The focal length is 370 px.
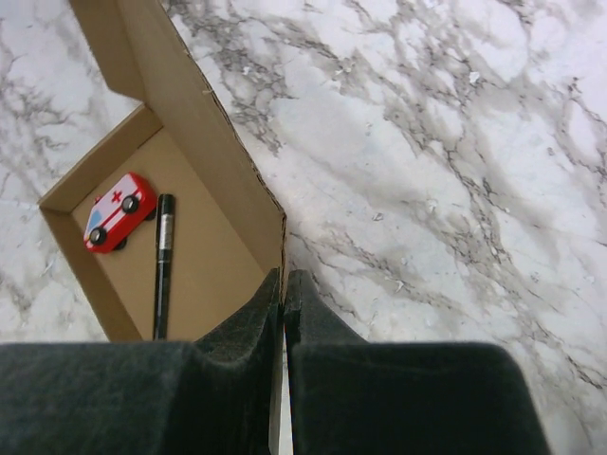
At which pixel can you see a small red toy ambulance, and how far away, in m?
(119, 211), 0.302 m

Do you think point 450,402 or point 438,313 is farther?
point 438,313

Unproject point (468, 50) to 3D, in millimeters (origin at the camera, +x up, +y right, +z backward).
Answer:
(159, 145, -330)

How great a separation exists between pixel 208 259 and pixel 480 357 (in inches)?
11.45

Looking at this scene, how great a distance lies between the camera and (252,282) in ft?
0.984

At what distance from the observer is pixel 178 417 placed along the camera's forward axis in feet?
0.100

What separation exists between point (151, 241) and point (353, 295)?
0.177m

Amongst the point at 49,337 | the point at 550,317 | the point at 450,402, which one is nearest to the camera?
the point at 450,402

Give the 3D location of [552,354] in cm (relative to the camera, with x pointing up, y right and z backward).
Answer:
(-9.5, 18.8, -28.0)

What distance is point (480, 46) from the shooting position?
1.080ft

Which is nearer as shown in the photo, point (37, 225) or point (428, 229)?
point (428, 229)

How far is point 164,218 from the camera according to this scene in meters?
0.310

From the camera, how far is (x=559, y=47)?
0.322m

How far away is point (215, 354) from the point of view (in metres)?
0.068

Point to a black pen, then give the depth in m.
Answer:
[163,265], 0.308 m

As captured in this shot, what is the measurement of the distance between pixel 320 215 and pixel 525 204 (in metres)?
0.168

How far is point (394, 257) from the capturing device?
0.305 metres

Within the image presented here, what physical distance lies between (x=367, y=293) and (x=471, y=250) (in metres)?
0.091

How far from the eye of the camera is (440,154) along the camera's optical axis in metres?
0.316
